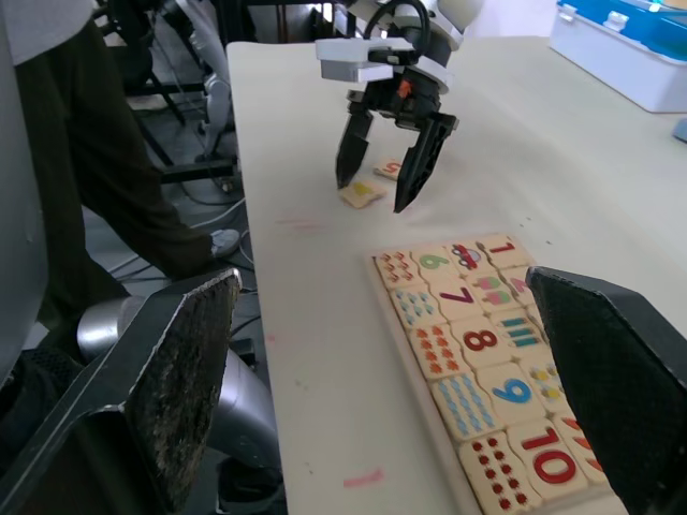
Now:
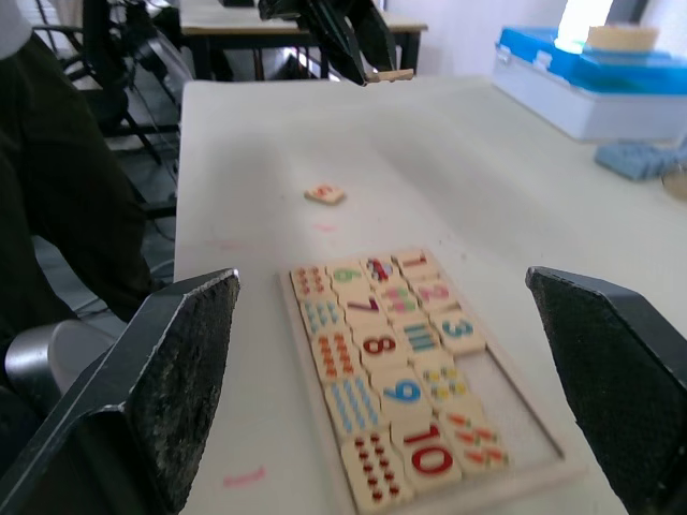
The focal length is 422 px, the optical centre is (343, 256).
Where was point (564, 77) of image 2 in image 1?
[640, 41]
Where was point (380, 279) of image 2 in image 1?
[469, 267]
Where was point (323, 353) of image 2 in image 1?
[424, 347]
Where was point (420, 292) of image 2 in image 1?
[512, 282]
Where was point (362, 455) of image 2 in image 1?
[482, 459]
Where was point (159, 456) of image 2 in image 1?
on the gripper
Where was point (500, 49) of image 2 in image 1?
[563, 8]
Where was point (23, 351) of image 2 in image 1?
[93, 326]
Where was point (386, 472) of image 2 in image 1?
[510, 478]
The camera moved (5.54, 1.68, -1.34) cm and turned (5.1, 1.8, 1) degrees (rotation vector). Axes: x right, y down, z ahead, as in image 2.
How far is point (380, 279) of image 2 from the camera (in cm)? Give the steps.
Same point in image 1: (469, 267)
Lens distortion: small
Corrected for the turn = (469, 267) rotated by (-5.1, -1.8, -1) degrees = (456, 302)
Parallax in x = 456 - 380 = 76 px
Pixels from centre = 456 - 343 = 113 px
Depth = (focal length · move right - pixels from centre · move ahead) / parallax = (422 · 5.54 - 113 · (-1.34)) / 76 = (2337.88 - (-151.42)) / 76 = 2489.3 / 76 = 32.8 cm
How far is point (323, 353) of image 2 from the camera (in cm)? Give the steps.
Same point in image 1: (424, 347)
Lens distortion: small
Corrected for the turn = (424, 347) rotated by (-5.1, -1.8, -1) degrees = (414, 385)
Parallax in x = 414 - 323 = 91 px
Pixels from centre = 414 - 343 = 71 px
Depth = (focal length · move right - pixels from centre · move ahead) / parallax = (422 · 5.54 - 71 · (-1.34)) / 91 = (2337.88 - (-95.14)) / 91 = 2433.02 / 91 = 26.7 cm
